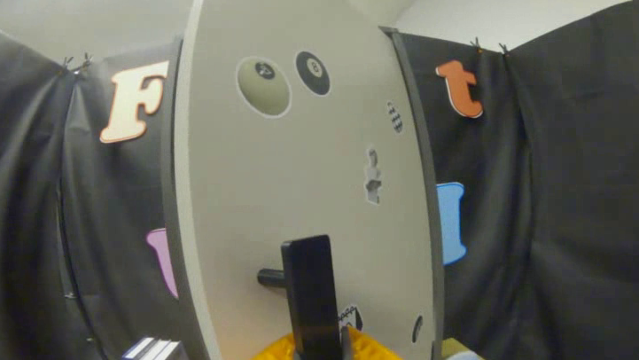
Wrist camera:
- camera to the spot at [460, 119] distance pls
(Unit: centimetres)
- roughly 104 centimetres
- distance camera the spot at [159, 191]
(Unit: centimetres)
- roughly 76 centimetres
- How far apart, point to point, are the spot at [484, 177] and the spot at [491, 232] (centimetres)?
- roughly 25 centimetres
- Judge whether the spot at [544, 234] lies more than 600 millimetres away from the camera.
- yes
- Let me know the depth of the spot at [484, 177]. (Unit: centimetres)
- roughly 103 centimetres
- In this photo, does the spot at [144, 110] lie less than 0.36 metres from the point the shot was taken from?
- no
